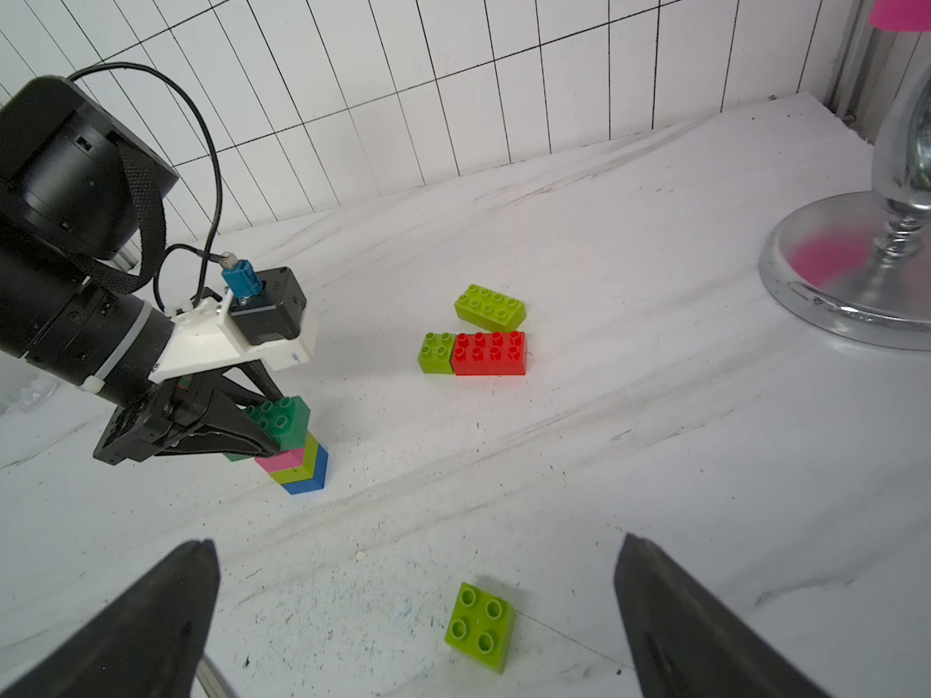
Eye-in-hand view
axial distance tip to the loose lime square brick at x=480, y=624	8.3 cm
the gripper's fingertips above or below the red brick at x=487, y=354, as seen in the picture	below
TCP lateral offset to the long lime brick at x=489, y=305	right 7.0 cm
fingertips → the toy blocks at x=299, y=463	25.4 cm
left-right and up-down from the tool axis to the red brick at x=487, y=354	right 6.2 cm, then down 10.3 cm
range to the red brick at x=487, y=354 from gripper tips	28.7 cm
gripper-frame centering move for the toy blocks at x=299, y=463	left 9.2 cm, then down 14.9 cm
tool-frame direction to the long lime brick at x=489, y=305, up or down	down
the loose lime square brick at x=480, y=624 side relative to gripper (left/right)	right
